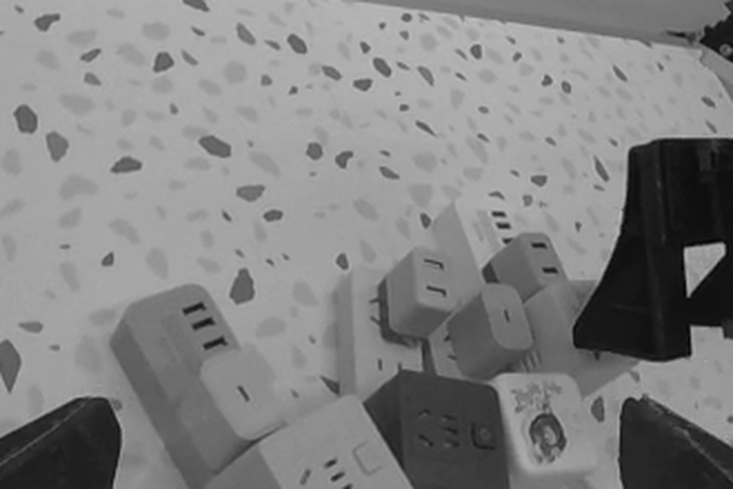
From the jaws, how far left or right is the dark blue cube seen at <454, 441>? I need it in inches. Best guess: 1.2 in right.
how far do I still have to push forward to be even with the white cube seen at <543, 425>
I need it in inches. Looks like 6.2 in.
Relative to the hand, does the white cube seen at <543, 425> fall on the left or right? That's right.
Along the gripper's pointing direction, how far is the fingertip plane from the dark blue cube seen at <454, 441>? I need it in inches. Looks like 5.3 in.
